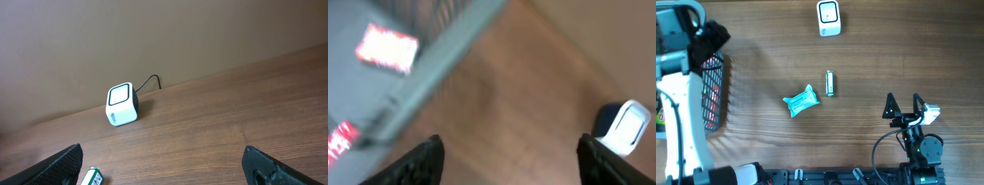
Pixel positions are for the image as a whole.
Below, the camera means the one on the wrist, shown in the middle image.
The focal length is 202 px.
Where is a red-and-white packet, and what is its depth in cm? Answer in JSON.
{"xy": [387, 49], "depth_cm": 31.6}
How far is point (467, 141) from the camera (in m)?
0.38
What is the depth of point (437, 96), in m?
0.37
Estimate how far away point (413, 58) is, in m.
0.32
